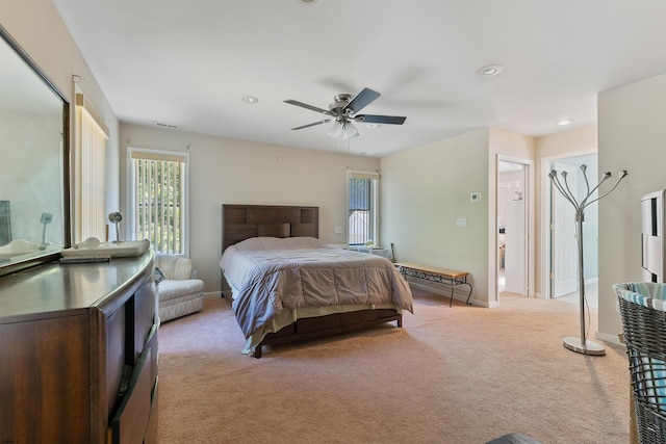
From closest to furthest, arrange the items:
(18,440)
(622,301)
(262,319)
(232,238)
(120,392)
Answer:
(18,440), (120,392), (622,301), (262,319), (232,238)

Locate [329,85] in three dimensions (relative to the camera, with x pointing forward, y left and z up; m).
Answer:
(2.88, 0.03, 1.31)

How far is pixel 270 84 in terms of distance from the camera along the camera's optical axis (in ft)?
9.45

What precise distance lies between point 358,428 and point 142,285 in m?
1.45

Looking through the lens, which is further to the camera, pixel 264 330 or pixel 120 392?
pixel 264 330

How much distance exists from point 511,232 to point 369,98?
3971mm

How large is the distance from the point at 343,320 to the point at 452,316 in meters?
1.59

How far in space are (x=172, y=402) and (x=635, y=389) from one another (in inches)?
94.0

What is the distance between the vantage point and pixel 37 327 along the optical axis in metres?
0.61

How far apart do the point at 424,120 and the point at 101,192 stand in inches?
146

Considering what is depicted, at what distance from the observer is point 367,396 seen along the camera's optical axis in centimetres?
206

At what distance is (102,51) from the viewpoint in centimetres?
233

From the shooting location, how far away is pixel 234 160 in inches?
191

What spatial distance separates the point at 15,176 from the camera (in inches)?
47.8

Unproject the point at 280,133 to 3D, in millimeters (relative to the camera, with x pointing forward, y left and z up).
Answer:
(4516, 793, 1335)

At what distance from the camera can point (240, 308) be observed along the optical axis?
2811mm

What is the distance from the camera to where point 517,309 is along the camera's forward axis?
4.10 m

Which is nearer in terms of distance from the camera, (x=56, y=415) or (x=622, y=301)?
(x=56, y=415)

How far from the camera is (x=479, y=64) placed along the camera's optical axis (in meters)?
2.49

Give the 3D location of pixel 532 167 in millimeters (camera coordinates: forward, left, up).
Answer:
(4699, -3129, 850)

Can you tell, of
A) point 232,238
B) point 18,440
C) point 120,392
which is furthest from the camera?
point 232,238

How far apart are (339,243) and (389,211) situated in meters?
1.23

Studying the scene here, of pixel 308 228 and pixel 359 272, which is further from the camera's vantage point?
pixel 308 228
